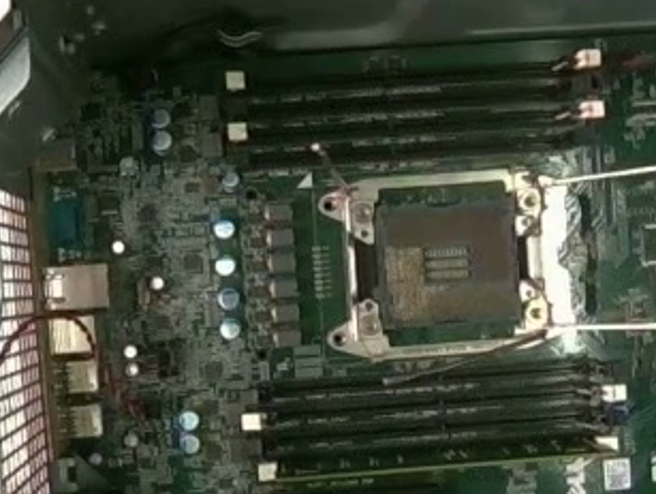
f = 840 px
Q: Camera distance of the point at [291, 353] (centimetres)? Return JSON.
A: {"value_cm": 34.9}
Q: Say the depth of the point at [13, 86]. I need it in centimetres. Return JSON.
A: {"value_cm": 21.2}
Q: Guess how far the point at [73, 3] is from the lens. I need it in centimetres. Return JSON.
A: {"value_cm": 25.9}
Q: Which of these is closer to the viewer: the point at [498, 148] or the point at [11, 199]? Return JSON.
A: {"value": "point at [11, 199]"}
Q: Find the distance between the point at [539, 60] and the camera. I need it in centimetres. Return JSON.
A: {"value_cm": 36.3}
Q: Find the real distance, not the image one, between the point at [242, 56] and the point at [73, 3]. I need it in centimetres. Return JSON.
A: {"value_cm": 9.5}
